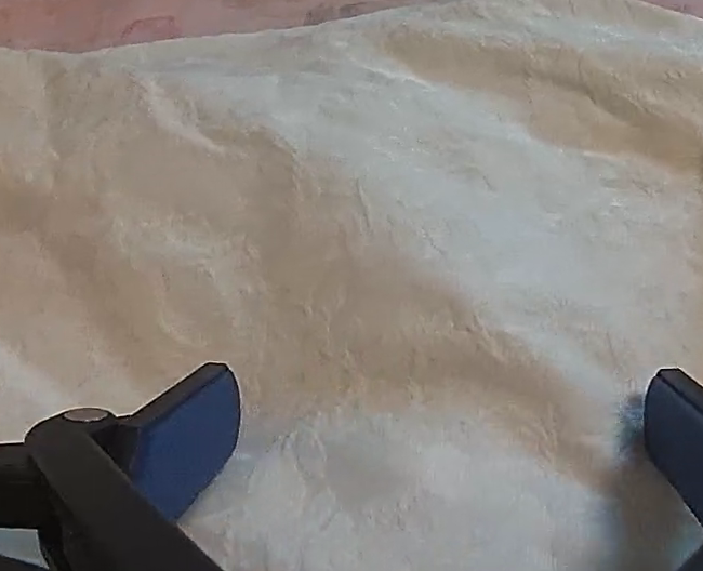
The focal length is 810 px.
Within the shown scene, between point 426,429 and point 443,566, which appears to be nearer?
point 443,566

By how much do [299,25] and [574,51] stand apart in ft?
0.324

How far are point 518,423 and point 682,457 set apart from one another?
39mm

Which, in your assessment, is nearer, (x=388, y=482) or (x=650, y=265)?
(x=388, y=482)

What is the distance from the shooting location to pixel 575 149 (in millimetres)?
207

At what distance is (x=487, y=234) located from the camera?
18.5 cm

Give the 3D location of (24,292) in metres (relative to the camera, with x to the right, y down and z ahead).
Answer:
(-0.078, 0.003, 0.183)

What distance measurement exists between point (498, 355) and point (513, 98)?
0.272ft

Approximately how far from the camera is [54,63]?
0.685 ft

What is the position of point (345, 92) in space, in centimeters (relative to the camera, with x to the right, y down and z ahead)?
(-0.2, -5.0, 20.8)

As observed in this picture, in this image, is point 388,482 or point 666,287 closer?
point 388,482

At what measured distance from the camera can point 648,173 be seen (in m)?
0.201

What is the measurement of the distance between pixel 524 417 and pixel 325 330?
0.153ft

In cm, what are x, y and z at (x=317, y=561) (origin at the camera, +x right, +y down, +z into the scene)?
(-0.7, 4.9, 14.0)

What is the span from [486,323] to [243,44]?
12.1 centimetres

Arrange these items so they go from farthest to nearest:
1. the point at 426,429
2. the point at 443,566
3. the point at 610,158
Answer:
the point at 610,158
the point at 426,429
the point at 443,566

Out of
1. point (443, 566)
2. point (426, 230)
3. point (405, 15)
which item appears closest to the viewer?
point (443, 566)

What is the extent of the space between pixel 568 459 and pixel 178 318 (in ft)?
0.291

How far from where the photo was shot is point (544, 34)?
8.85 inches

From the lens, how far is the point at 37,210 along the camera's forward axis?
18.9cm

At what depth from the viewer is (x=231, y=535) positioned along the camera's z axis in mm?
146

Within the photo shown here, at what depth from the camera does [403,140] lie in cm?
19.9

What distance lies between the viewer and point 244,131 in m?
0.194
